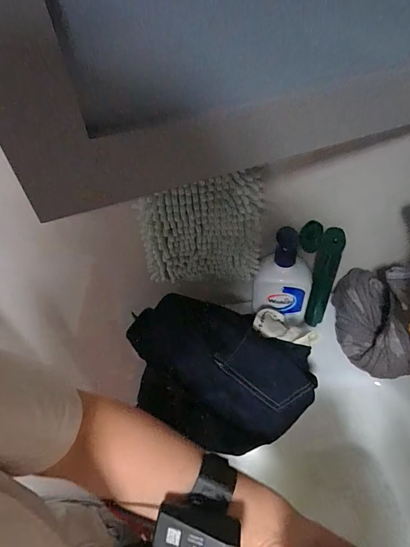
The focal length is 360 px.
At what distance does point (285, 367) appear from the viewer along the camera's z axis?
488 millimetres

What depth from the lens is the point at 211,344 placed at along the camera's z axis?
0.516 metres

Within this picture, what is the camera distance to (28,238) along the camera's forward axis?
48.1cm

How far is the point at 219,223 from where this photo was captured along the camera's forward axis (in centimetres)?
45.8

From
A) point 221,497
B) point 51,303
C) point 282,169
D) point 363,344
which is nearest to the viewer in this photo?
point 221,497

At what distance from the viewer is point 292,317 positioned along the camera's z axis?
0.601 metres

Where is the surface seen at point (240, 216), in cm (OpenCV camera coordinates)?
(4.4, -7.1, 45.2)

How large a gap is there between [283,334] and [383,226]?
0.237m

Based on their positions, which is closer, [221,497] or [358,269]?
[221,497]

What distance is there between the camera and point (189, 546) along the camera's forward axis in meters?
0.286

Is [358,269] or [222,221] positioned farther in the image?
[358,269]

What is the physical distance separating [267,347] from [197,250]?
16.5 centimetres

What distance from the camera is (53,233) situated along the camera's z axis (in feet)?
1.560

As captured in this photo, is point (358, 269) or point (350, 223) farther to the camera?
point (358, 269)

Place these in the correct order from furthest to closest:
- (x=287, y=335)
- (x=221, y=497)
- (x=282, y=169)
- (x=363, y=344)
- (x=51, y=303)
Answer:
(x=51, y=303)
(x=363, y=344)
(x=287, y=335)
(x=282, y=169)
(x=221, y=497)

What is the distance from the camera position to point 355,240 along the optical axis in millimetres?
575

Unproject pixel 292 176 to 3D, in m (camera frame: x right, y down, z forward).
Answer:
(0.107, -0.119, 0.448)

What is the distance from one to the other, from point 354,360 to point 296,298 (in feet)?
0.407

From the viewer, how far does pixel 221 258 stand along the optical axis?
503mm

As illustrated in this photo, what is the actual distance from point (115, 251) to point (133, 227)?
66 mm

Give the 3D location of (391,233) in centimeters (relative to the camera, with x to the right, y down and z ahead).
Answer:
(29.0, -6.2, 56.6)

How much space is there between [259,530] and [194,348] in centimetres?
23.4

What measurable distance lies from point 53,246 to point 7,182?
124mm
